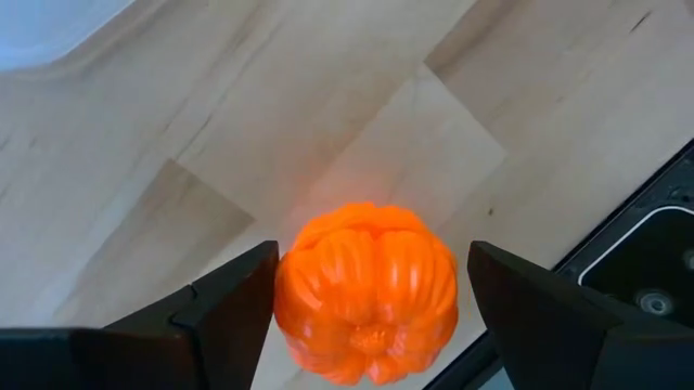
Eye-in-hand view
Point (x=641, y=244) has a depth from the camera of 0.122m.
A string stretched from point (x=322, y=122) to point (x=677, y=147) would measure 0.128m.
The depth at point (x=266, y=62) is 0.096m.
Point (x=677, y=147) has a depth from the camera of 0.125m.
Along the camera's viewing axis, point (x=85, y=262) is 0.107m out.
Measured in 3D, the distance from point (x=266, y=62) to point (x=387, y=141) is 0.042m.
